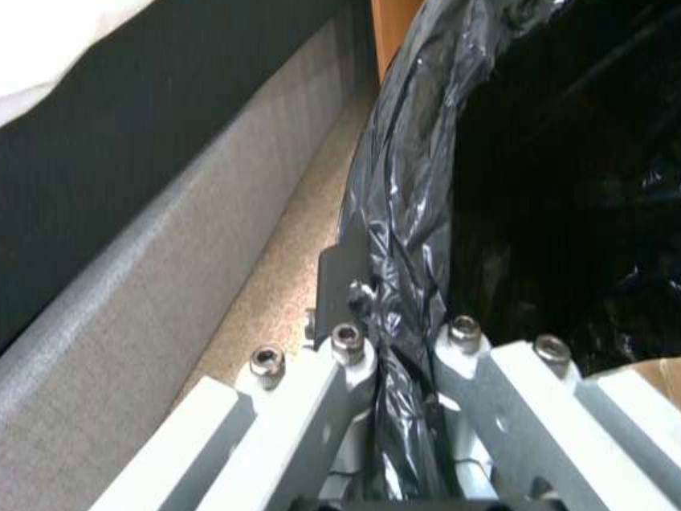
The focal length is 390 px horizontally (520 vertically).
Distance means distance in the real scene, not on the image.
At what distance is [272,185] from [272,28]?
7.24 inches

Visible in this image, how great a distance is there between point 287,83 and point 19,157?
1.246 ft

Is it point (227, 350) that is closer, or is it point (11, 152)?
point (11, 152)

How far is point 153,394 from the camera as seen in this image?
0.48m

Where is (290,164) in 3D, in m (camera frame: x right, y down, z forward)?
(-0.086, -0.117, 0.665)

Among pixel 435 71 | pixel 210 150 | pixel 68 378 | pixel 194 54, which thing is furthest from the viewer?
pixel 210 150

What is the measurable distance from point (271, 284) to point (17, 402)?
0.33 metres

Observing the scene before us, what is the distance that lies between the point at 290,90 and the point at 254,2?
0.16 metres

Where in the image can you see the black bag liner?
(407, 194)

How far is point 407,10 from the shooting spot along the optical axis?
661 mm

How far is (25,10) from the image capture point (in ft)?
0.90

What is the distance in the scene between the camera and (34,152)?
0.31 meters

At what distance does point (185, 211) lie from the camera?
0.45 meters

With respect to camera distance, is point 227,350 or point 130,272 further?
point 227,350

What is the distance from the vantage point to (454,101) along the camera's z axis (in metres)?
0.13

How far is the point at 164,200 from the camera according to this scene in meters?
0.43

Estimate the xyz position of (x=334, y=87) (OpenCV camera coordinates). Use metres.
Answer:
(-0.012, -0.246, 0.757)

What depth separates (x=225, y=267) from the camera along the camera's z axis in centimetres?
54.9
